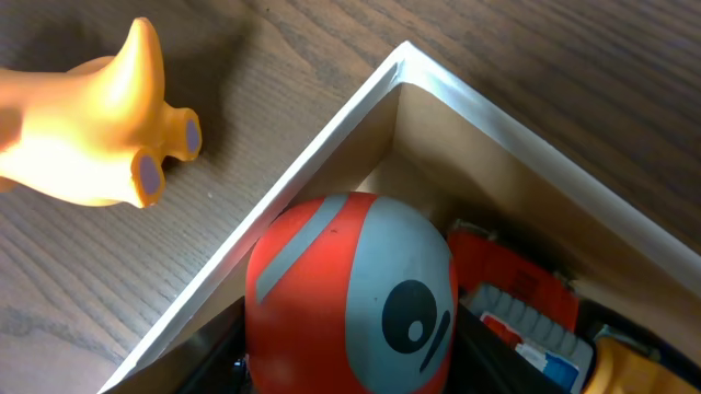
The depth of point (x=149, y=228) is 19cm.
Along the camera's viewing axis, point (x=107, y=27) is 20cm out.
Along the camera's viewing axis, point (x=424, y=329) is 7cm out.
Straight-line distance, point (x=642, y=189) to point (x=410, y=268): 16cm.
From where the picture was taken, point (x=496, y=261) is about 13cm away.
